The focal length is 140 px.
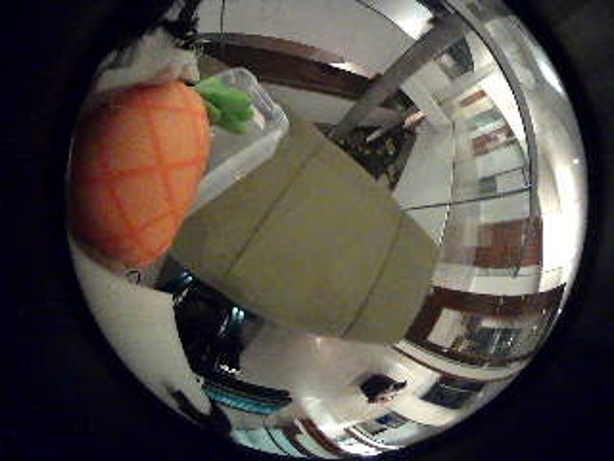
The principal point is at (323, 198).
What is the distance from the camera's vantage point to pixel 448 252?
1581 millimetres

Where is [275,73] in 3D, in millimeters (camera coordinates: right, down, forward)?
(-1431, -3533, 3195)

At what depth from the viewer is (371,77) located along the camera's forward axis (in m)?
3.89

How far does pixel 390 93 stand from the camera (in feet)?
12.36

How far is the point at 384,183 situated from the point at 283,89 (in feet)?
15.36

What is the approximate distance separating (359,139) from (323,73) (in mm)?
2948

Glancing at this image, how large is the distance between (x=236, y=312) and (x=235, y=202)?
45.4cm

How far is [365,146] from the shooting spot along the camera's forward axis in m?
5.77

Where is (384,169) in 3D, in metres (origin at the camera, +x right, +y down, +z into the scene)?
(2.396, -1.087, 5.513)

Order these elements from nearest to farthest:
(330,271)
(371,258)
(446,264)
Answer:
1. (330,271)
2. (371,258)
3. (446,264)

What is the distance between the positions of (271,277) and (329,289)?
0.23 m

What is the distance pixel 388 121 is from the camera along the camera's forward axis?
5.66m

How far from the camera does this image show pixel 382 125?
5.89 metres

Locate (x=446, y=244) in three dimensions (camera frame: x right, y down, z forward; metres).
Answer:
(1.800, 0.712, 1.676)

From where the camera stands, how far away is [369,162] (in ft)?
18.65

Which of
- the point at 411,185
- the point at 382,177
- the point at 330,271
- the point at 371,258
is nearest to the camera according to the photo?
the point at 330,271

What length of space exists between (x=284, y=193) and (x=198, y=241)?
34.8 cm

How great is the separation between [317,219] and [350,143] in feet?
18.30

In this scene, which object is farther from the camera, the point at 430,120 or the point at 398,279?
the point at 430,120

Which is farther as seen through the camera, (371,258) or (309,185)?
(371,258)

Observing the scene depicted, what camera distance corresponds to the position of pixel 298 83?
364.9cm

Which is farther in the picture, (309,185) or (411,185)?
(411,185)

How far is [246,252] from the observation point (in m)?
0.42
